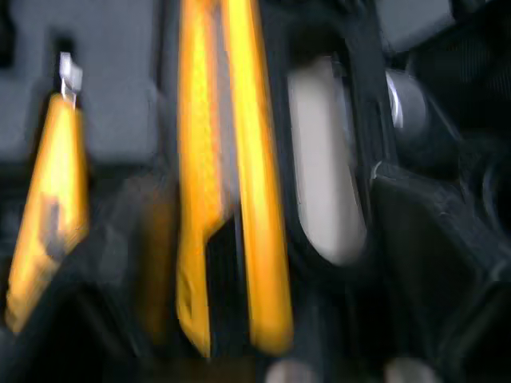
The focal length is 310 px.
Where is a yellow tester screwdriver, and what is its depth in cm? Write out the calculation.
Location: (56, 215)
Edges: (29, 189), (87, 203)
Span in pixels = sqrt((87 - 29)^2 + (203 - 189)^2) = 60 px
Physical span: about 1.9 cm
Depth = focal length * physical span / span in pixels = 310 * 1.9 / 60 = 9.8 cm
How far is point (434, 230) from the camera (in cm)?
6.6
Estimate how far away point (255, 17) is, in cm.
10.1
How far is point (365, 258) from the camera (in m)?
0.09
